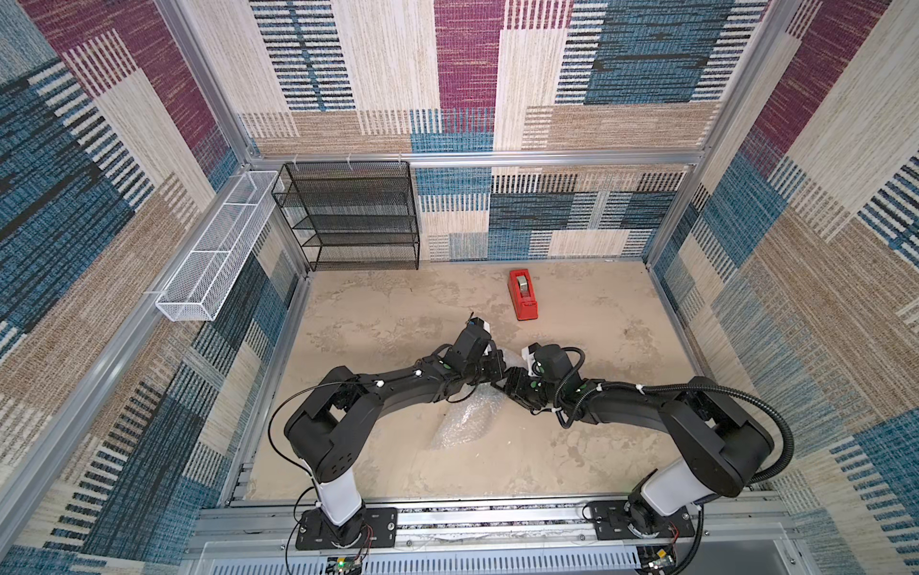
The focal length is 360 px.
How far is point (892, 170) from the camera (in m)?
0.55
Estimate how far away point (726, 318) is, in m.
0.92
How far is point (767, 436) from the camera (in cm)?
46.9
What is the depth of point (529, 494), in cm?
80.1
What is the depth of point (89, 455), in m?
0.55
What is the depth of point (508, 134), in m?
0.93
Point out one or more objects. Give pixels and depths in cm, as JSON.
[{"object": "white wire mesh basket", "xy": [200, 285], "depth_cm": 72.2}, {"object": "aluminium mounting rail", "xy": [557, 529], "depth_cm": 75.0}, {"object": "black wire mesh shelf", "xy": [349, 216], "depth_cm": 112.1}, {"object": "red tape dispenser", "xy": [519, 282], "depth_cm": 107.9}]
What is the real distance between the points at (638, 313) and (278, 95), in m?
1.12
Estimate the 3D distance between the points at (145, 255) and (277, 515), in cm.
58.4
